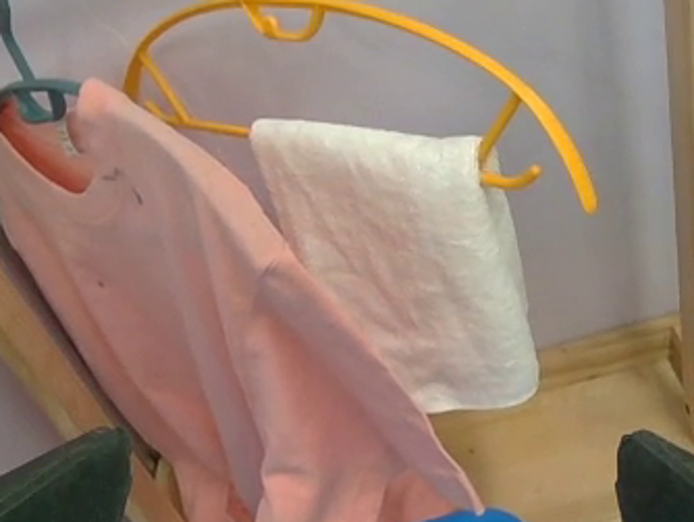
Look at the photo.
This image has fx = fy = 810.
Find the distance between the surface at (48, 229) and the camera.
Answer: 23.8 in
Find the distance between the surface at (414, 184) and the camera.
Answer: 17.9 in
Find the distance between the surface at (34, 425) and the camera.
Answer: 27.5 in
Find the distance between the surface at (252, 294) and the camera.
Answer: 16.4 in
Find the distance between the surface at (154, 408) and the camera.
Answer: 28.3 in
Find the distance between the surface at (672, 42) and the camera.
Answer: 20.7 in
